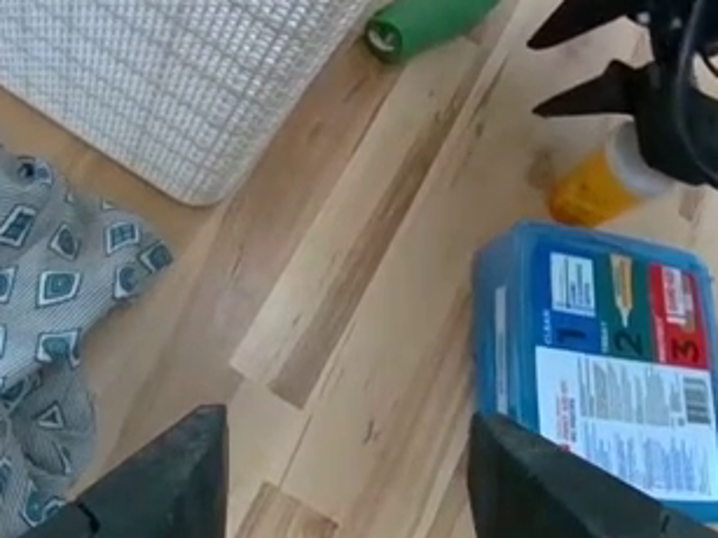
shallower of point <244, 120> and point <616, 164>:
Point <244, 120>.
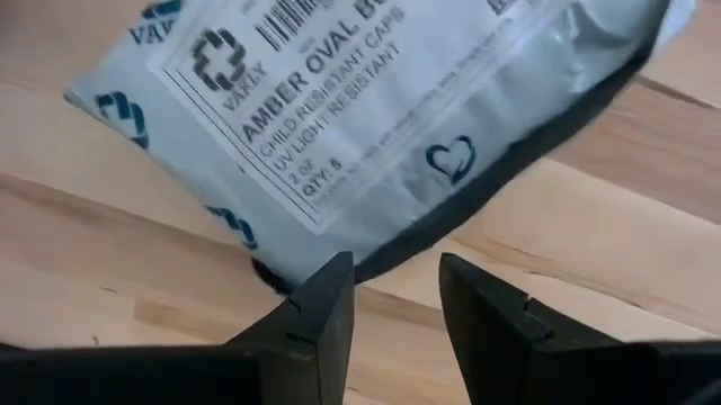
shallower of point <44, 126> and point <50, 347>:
Point <44, 126>.
